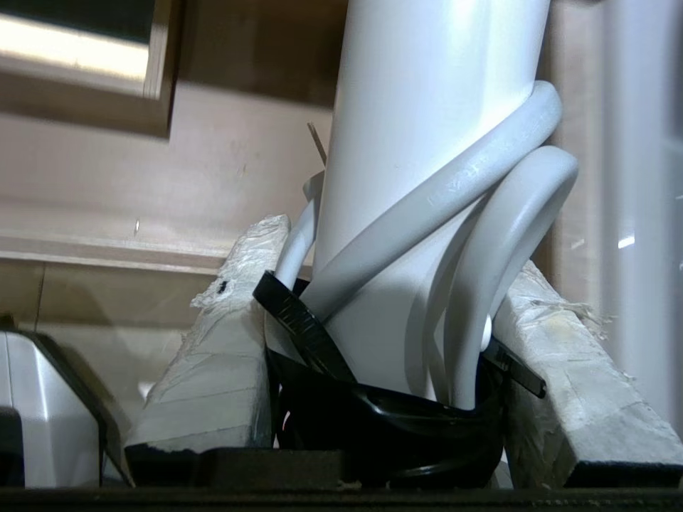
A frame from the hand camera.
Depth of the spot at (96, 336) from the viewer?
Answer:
~77.0 centimetres
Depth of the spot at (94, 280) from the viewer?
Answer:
~78.0 centimetres
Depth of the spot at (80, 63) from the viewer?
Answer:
~61.0 centimetres
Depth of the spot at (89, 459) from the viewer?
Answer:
~60.1 centimetres
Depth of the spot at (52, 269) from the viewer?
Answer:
~76.1 centimetres
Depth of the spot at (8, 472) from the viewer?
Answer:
~53.5 centimetres
